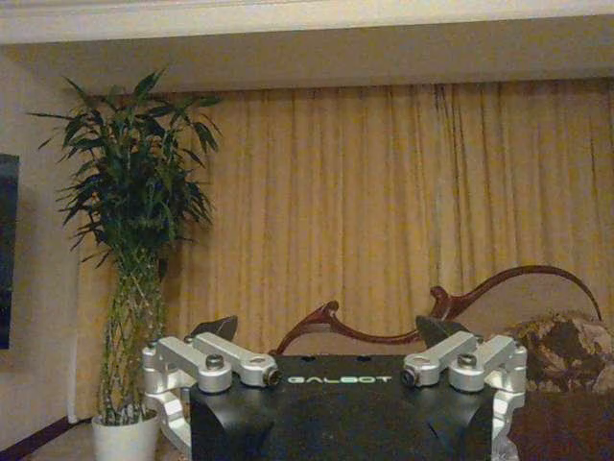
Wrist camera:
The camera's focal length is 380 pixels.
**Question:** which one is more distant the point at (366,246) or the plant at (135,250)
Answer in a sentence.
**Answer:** Measured from the camera, the farther of the point at (366,246) and the plant at (135,250) is the point at (366,246).

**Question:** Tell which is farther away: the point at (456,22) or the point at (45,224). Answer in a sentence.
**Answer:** Comparing the point at (456,22) with the point at (45,224), the object at greater depth is the point at (45,224).

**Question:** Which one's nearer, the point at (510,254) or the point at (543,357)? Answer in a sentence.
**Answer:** Between the point at (510,254) and the point at (543,357), the one that comes first in depth is the point at (543,357).

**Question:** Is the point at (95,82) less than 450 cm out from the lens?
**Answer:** Yes.

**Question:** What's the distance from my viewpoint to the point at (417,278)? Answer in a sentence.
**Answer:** The camera sees the point at (417,278) at a depth of 249 cm.

